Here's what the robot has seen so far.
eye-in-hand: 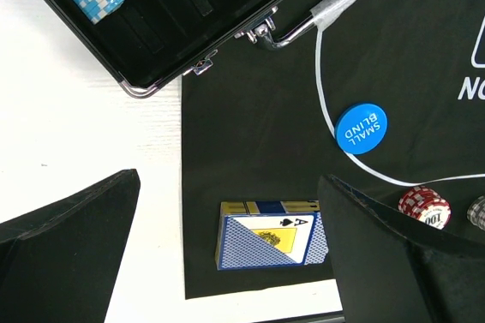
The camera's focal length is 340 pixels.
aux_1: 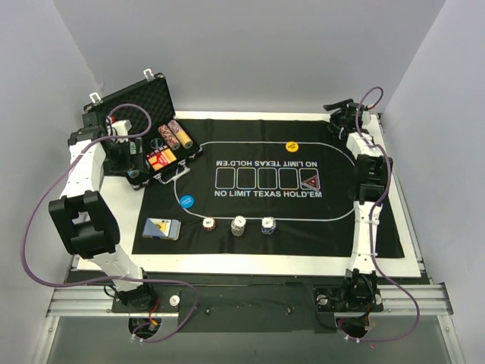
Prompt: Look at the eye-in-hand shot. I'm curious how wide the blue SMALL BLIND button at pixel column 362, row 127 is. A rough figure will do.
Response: Approximately 50 millimetres.

